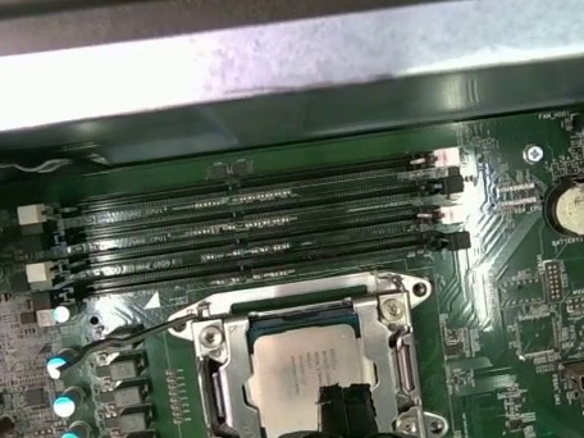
Is pixel <311, 69> more than 0.03 m from where the picture was taken? Answer in JSON. -> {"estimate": true}
How far back from the lens is pixel <404, 188>? Use m. Answer in JSON. -> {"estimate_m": 0.193}
Check: pixel <448, 159> nearer than 0.1 m to camera? Answer in JSON. -> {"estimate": false}
Let me know the depth of pixel <195, 270>. Use m. Answer in JSON. -> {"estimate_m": 0.196}
Checking: how far is pixel <311, 69> from pixel <448, 159>? Use m. Answer in JSON. -> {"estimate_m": 0.144}
Between pixel <195, 270> and pixel <258, 406>, what's the distance? Use m. Answer in JSON. -> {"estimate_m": 0.057}
How far is pixel <342, 187> away from pixel <446, 122>? Use m. Answer in JSON. -> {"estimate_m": 0.048}
